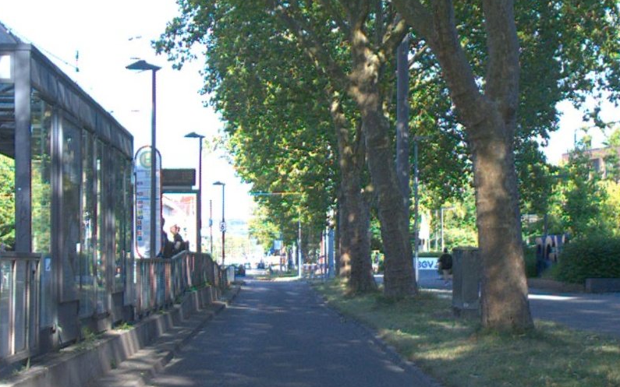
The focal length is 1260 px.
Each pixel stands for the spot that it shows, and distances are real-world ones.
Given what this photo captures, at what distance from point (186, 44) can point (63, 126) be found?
127ft

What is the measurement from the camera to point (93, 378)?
13.2m

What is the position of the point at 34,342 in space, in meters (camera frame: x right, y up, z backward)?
(-2.37, -1.22, -10.75)

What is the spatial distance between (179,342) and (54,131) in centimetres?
806

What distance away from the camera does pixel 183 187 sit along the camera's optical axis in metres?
35.6

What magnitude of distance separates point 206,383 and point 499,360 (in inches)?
136

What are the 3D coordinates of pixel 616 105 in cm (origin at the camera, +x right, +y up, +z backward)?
(867, 236, -3583)

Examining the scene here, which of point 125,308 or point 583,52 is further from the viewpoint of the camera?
point 583,52

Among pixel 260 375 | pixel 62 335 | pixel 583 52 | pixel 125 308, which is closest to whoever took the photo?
pixel 62 335

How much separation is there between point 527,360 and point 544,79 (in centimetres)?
2925

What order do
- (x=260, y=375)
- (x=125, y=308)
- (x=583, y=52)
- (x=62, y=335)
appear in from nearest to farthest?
(x=62, y=335) → (x=260, y=375) → (x=125, y=308) → (x=583, y=52)

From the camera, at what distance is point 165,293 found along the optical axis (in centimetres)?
2377

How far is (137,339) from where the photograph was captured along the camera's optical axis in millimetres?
17657

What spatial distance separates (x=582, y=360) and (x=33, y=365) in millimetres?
6448

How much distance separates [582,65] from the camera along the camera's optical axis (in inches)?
1281

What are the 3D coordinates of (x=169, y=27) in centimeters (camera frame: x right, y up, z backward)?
(-556, 626, -5025)

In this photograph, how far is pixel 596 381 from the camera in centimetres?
1201

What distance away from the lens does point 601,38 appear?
1183 inches

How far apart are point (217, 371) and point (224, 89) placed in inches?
1223

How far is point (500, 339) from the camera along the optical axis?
54.3 ft

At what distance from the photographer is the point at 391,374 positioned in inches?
629
